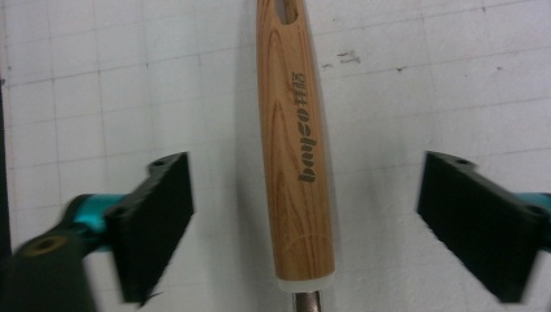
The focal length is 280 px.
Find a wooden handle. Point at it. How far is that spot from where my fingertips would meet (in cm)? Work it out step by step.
Where the fingertips would meet: pixel (297, 172), depth ~ 11.2 cm
Wooden handle: pixel (287, 83), depth ~ 9.9 cm
Ahead = object depth - fingertip depth = 9.9 - 11.2 = -1.3 cm
Right of the fingertips ~ -0.4 cm
Down from the fingertips ~ -3.2 cm
Straight-line distance = sqrt(ahead**2 + right**2 + down**2) = sqrt((-1.3)**2 + (-0.4)**2 + (-3.2)**2) = 3.5 cm
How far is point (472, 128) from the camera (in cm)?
11.1
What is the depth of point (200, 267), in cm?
12.0
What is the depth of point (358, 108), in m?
0.116
